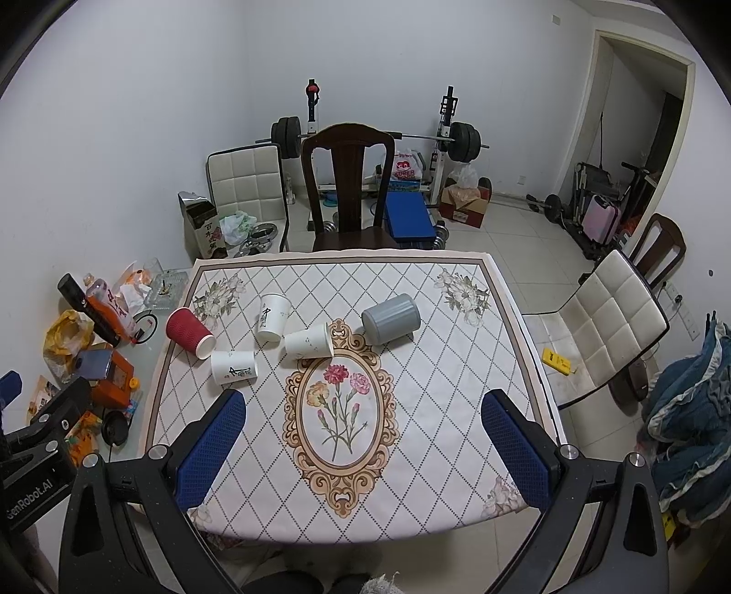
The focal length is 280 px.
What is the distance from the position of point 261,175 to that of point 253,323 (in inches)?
38.83

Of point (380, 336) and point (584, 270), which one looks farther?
point (584, 270)

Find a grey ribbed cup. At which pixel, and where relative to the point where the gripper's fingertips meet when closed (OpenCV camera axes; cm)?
(391, 318), offset (5.5, -2.0, 43.2)

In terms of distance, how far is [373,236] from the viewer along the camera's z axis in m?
1.41

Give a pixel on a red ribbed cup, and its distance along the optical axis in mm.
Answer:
[188, 330], 530 mm

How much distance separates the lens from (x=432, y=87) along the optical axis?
1.68 m

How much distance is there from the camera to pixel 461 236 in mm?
2082

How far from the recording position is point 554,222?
95.10 inches

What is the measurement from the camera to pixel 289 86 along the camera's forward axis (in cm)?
158.5

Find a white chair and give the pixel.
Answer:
(612,320)

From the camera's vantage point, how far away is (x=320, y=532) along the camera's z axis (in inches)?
14.31

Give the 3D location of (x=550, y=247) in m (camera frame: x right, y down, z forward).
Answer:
(1.709, -0.566, 2.111)

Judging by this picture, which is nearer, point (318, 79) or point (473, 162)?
point (318, 79)

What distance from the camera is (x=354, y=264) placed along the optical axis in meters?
0.76

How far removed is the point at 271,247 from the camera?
4.172 feet

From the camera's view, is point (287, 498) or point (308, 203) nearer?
point (287, 498)

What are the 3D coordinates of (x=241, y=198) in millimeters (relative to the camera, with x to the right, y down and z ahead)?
(-647, -596, 1317)

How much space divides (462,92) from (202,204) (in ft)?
6.96

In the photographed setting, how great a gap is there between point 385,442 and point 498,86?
8.788ft

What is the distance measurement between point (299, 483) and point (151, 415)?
37.2 centimetres

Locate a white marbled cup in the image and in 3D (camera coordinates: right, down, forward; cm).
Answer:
(309, 342), at (-10.4, 6.2, 53.8)
